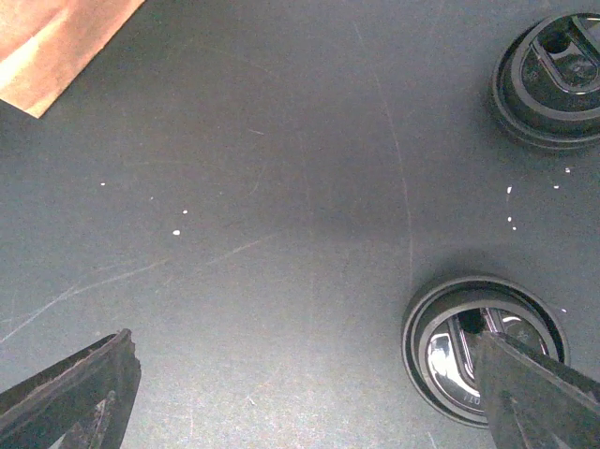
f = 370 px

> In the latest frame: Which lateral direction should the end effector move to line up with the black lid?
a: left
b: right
b
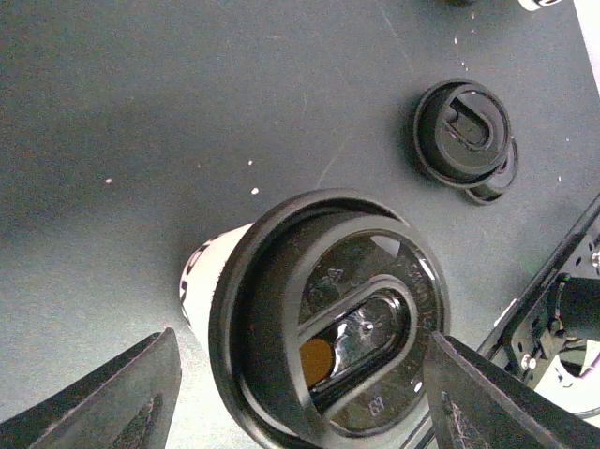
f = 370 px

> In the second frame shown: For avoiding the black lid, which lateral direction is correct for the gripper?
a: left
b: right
a
